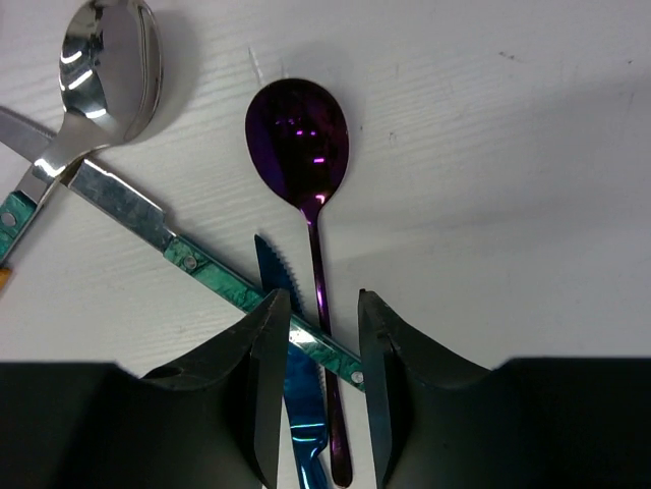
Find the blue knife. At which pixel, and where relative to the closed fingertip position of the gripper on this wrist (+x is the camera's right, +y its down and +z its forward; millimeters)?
(303, 428), offset (-10, 75, 57)

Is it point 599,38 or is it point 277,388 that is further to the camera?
point 599,38

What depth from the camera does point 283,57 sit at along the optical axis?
6.16 inches

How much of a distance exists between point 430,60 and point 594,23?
6.1 cm

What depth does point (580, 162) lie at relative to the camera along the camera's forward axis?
0.538 feet

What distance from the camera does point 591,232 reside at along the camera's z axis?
173 millimetres

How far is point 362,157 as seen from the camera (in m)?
0.17

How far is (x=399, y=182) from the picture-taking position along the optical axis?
0.17 m

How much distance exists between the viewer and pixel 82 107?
0.477ft

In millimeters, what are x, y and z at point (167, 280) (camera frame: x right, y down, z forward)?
(-73, 18, 188)

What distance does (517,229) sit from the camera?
17.4 centimetres

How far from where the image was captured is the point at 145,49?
5.32 inches

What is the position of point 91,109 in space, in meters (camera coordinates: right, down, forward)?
(-0.085, -0.049, 0.145)

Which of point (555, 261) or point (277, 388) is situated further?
point (555, 261)

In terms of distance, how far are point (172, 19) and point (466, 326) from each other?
0.595 feet

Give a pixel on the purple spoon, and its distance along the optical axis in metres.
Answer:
(300, 143), 0.145 metres

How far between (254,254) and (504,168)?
113 mm

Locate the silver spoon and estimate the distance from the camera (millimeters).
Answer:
(107, 60), 134 millimeters

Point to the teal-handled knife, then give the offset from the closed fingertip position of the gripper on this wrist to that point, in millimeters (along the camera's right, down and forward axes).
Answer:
(229, 280), offset (-41, -4, 28)

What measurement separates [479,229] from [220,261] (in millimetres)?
116

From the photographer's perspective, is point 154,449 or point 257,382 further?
point 257,382
